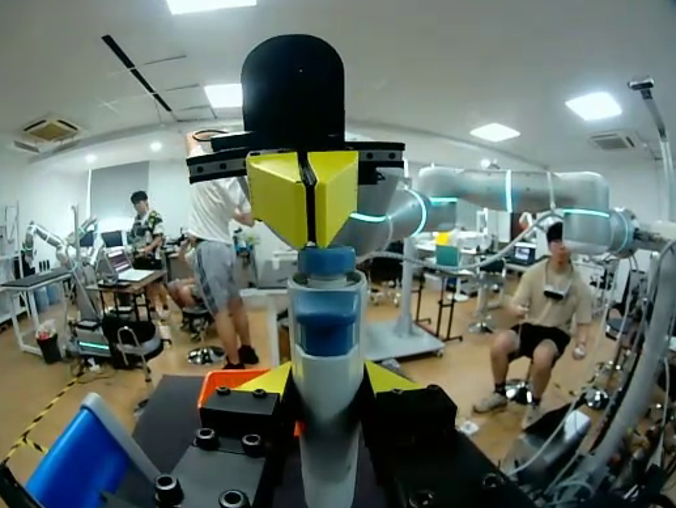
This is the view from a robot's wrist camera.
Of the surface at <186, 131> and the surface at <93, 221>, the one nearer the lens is the surface at <93, 221>.
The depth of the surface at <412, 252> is 2.57 m.
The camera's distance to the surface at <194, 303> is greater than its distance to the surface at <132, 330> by 1.28 m.
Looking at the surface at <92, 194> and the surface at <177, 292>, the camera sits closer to the surface at <177, 292>.
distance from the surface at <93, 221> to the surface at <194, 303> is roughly 1.68 m
